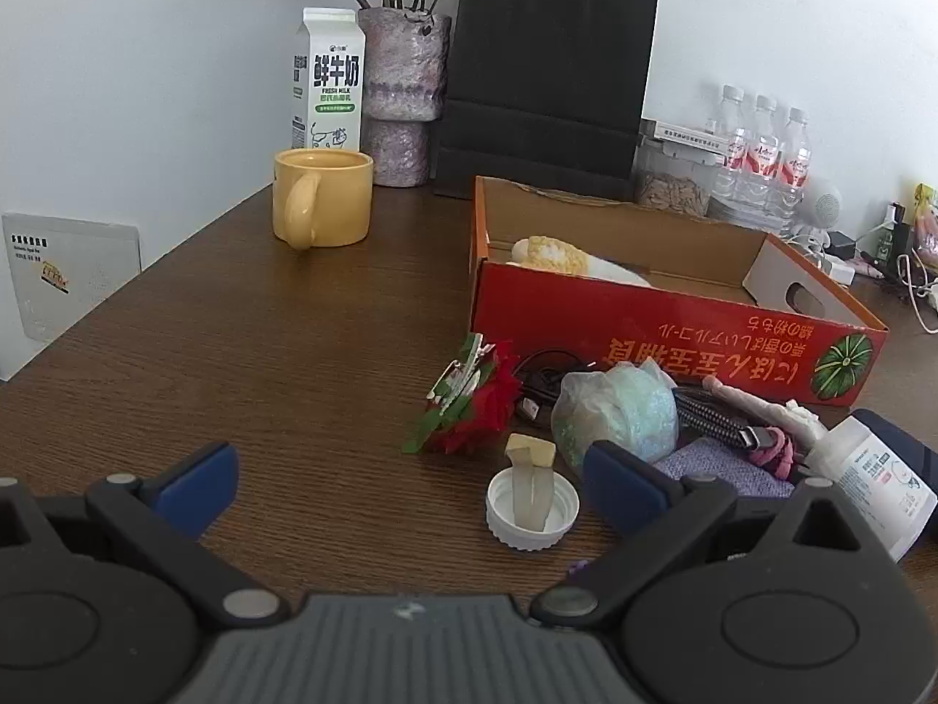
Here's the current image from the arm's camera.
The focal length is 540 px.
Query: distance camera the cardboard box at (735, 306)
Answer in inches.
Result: Approximately 11.7 in.
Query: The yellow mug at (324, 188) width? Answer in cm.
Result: Approximately 9.1 cm.
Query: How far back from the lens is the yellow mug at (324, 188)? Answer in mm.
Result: Approximately 469 mm.
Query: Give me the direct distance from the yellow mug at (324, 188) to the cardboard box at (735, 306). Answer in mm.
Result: Approximately 345 mm.
